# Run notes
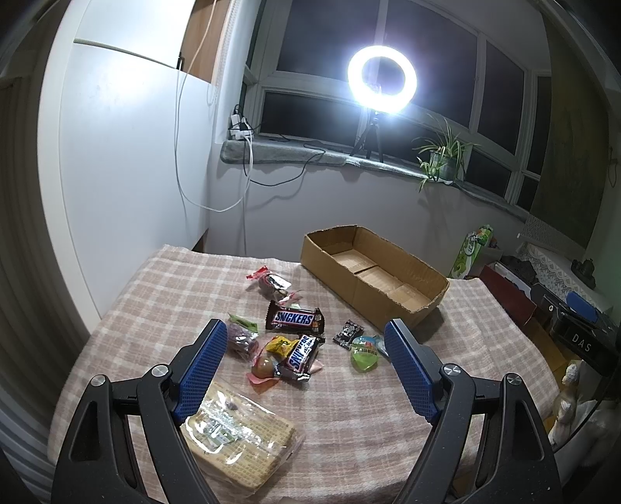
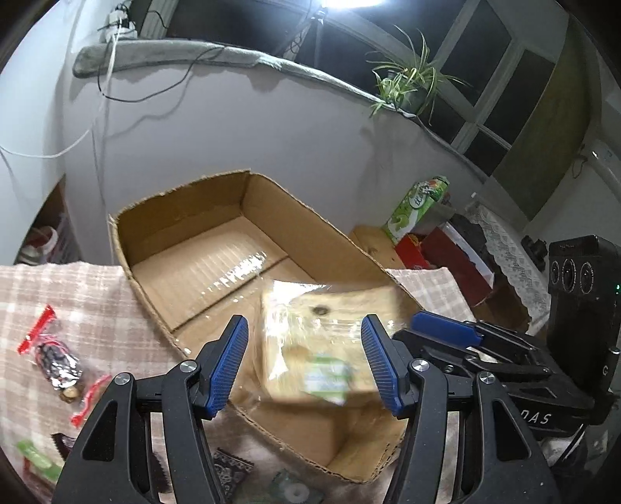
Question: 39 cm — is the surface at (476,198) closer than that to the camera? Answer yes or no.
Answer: no

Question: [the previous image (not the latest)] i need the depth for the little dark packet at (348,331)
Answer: 32.8 cm

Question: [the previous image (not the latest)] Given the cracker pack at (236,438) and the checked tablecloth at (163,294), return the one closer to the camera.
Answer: the cracker pack

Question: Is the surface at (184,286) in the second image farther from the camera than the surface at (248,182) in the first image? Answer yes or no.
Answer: no

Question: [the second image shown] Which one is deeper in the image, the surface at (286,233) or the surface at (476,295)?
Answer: the surface at (476,295)

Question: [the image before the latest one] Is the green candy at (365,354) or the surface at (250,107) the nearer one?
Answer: the green candy at (365,354)

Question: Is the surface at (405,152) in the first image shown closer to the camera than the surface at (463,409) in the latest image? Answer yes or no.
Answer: no

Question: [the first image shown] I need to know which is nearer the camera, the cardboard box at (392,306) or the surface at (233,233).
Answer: the cardboard box at (392,306)

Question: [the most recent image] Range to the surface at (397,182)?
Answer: 76.5 cm

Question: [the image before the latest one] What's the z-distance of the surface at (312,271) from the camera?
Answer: 45.9 cm

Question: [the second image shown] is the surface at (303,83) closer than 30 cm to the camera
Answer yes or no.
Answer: no

